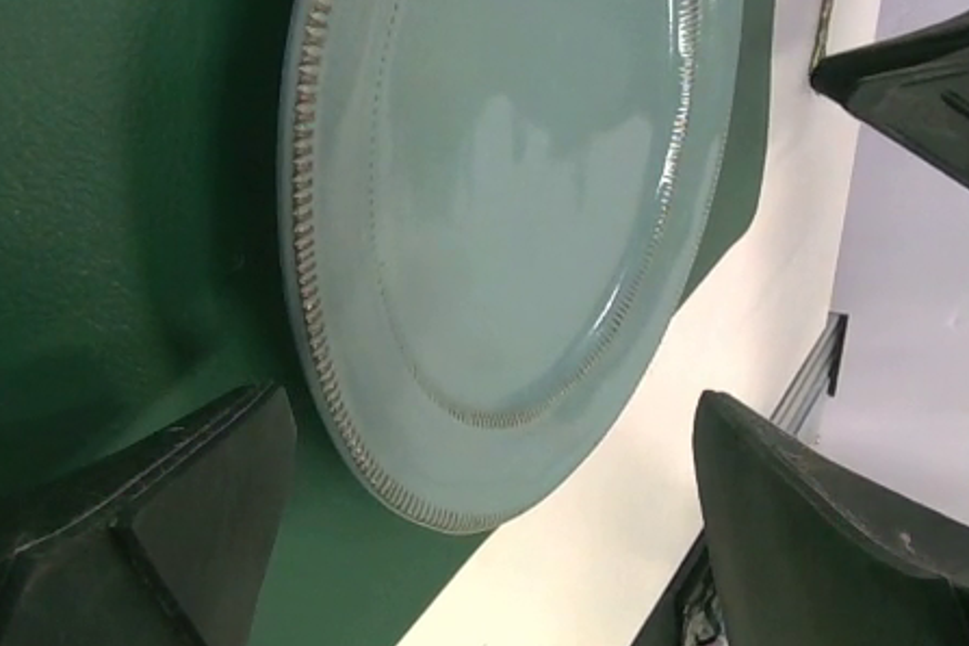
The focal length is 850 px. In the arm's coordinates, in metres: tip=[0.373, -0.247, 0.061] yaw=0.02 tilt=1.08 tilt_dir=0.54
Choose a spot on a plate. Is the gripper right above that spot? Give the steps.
Plate: pixel (519, 18)
Spot straight below the gripper: (336, 349)
Error right in the picture ~ 0.080 m
Error up in the picture ~ 0.054 m
Picture right, in the arm's axes = (cos(yaw), sin(yaw)) = (cos(0.02), sin(0.02)) = (1.000, 0.020)
Picture up, in the arm's axes = (-sin(yaw), cos(yaw)) = (-0.020, 1.000)
Move = error right * picture right + error up * picture up = 0.080 * (1.000, 0.020) + 0.054 * (-0.020, 1.000) = (0.079, 0.056) m
New position = tip + move = (0.373, -0.247) + (0.079, 0.056) = (0.452, -0.191) m
Distance to move = sqrt(0.079**2 + 0.056**2) = 0.097 m
Lined up (within 0.02 m)? 0.097 >= 0.02, so no
